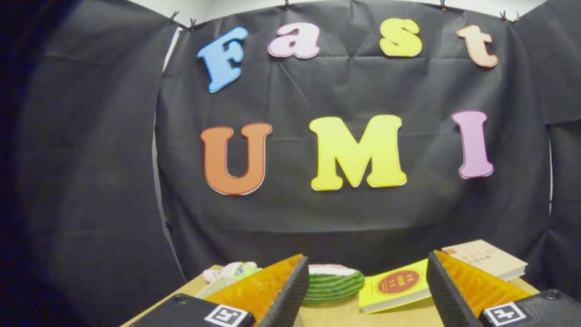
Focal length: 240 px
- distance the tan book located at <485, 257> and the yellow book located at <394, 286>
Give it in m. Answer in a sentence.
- The distance separating the tan book located at <485, 257> and the yellow book located at <394, 286> is roughly 0.289 meters.
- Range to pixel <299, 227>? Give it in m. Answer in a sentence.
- The camera sees pixel <299, 227> at a depth of 0.853 meters.
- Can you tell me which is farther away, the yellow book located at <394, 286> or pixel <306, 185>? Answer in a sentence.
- Between the yellow book located at <394, 286> and pixel <306, 185>, the one lying at greater depth is pixel <306, 185>.
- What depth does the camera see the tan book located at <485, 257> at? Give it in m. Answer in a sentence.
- The camera is separated from the tan book located at <485, 257> by 0.442 meters.
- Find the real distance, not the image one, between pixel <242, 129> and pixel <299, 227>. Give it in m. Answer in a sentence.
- The distance from pixel <242, 129> to pixel <299, 227> is 0.510 meters.
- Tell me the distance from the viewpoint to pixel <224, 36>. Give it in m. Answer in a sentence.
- In this image, the depth of pixel <224, 36> is roughly 1.064 meters.
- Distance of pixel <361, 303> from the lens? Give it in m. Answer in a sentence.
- The z-distance from the camera to pixel <361, 303> is 0.512 meters.
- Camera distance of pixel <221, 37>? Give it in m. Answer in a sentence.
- Seen from the camera, pixel <221, 37> lies at a depth of 1.069 meters.
